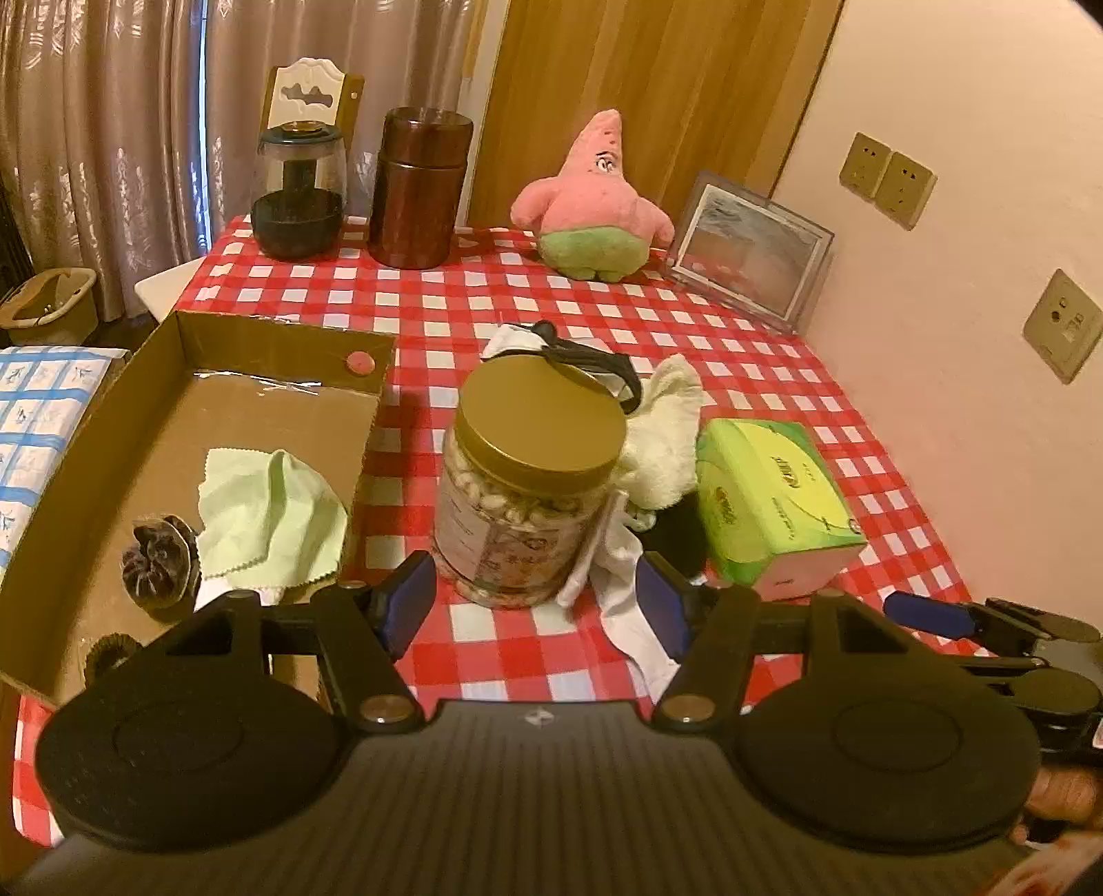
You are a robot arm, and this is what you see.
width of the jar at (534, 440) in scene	0.088 m
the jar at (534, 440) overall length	0.159 m
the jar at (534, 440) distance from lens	0.254 m
